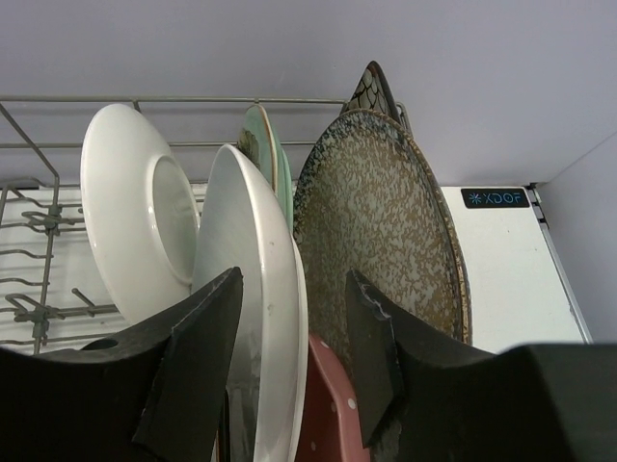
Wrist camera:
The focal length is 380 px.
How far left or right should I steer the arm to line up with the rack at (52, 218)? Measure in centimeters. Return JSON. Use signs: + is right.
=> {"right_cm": -27.0}
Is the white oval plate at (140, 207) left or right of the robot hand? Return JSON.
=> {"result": "left"}
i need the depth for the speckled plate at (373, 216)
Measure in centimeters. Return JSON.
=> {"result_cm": 25.5}
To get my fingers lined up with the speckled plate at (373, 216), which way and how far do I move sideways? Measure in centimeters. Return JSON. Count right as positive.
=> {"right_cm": 4.9}
